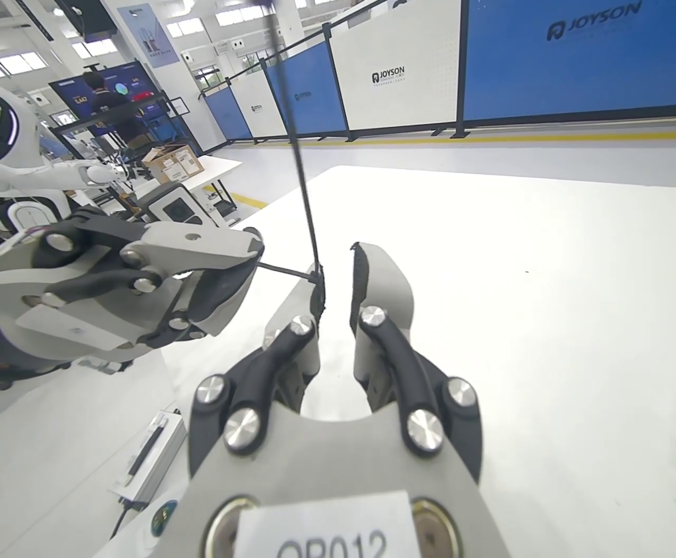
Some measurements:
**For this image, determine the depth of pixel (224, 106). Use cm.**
The depth is 371.3 cm.

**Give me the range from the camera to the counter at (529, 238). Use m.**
Roughly 0.304 m.

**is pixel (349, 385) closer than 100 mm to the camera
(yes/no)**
no

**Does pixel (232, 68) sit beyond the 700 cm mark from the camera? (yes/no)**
no

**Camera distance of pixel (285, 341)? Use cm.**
Looks like 7.8 cm.

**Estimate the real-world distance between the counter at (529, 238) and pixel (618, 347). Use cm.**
Roughly 14.7 cm in a straight line.

